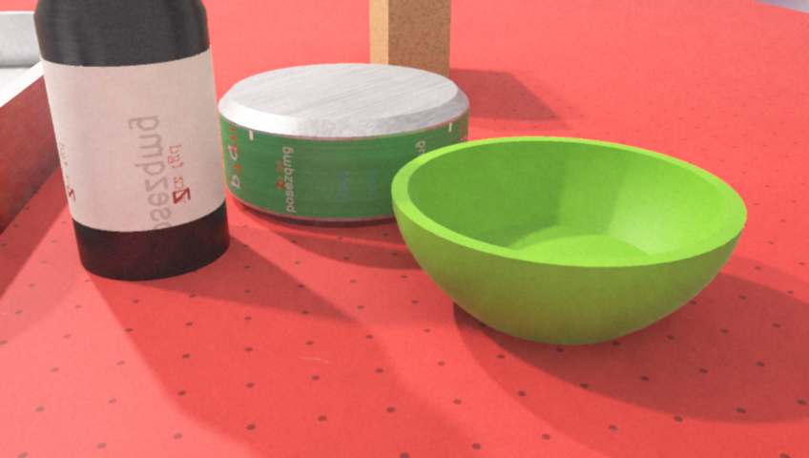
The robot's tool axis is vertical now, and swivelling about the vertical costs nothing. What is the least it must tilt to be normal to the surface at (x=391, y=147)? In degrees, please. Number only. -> 90
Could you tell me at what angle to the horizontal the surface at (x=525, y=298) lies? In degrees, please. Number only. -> 67
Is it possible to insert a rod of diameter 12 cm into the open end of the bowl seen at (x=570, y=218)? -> nope
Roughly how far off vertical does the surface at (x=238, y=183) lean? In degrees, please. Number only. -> 0
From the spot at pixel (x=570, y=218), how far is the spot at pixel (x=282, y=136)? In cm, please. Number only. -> 9
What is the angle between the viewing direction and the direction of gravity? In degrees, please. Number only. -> 66
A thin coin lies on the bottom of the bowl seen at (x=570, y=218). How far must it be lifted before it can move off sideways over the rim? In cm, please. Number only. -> 2
